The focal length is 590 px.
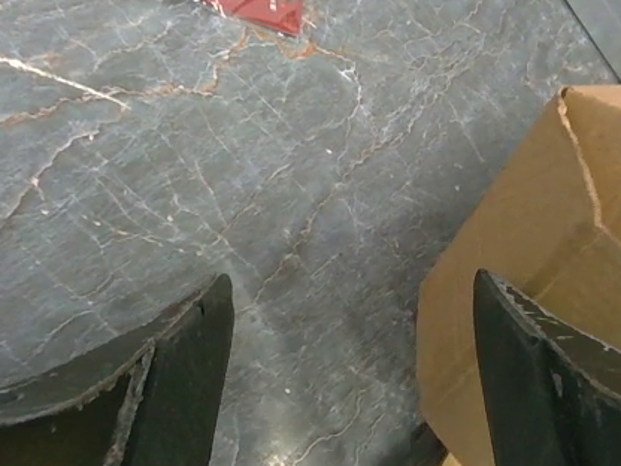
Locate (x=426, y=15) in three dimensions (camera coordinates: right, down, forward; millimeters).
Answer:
(56, -105, 277)

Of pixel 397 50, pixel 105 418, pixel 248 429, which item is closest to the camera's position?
pixel 105 418

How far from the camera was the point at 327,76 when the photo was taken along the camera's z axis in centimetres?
24.1

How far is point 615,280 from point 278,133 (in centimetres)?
13.7

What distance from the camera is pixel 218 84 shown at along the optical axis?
21.9cm

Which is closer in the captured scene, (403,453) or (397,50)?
(403,453)

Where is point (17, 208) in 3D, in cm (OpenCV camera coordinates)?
(-8.6, -0.7, 18.0)

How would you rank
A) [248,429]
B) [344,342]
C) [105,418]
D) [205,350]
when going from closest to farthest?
[105,418], [205,350], [248,429], [344,342]

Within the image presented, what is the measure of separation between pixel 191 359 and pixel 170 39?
0.465ft

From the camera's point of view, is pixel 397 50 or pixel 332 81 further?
pixel 397 50

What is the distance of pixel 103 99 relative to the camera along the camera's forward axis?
0.655 ft

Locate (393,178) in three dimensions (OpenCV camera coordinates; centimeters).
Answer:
(3.5, -2.3, 24.1)

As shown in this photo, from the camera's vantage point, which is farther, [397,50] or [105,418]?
[397,50]

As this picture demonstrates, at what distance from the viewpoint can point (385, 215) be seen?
234 millimetres

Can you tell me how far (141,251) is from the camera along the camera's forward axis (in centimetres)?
19.1

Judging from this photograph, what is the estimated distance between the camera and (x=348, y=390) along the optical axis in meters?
0.21

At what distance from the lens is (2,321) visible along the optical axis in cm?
17.0

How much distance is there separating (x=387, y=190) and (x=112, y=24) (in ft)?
0.39

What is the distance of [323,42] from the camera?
9.66 inches

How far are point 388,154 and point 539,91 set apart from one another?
0.11m

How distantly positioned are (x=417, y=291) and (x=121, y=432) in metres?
0.16

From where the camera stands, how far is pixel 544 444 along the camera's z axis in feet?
0.30
